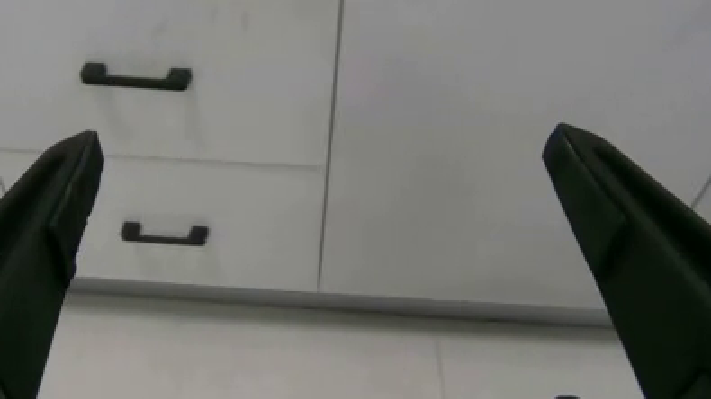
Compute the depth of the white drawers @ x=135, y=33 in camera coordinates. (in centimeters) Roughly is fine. Relative to the camera, the white drawers @ x=135, y=33 sits at a depth of 50 centimeters.
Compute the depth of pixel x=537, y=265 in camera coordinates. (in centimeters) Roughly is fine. Relative to the camera, pixel x=537, y=265 sits at a depth of 71 centimeters.
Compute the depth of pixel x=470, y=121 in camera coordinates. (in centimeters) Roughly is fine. Relative to the camera, pixel x=470, y=121 sits at a depth of 57 centimeters.
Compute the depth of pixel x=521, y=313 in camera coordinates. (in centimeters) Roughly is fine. Relative to the camera, pixel x=521, y=313 sits at a depth of 84 centimeters.
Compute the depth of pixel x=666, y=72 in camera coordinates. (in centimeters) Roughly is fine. Relative to the camera, pixel x=666, y=72 sits at a depth of 54 centimeters.
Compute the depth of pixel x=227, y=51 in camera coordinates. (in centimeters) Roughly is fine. Relative to the camera, pixel x=227, y=51 sits at a depth of 52 centimeters.
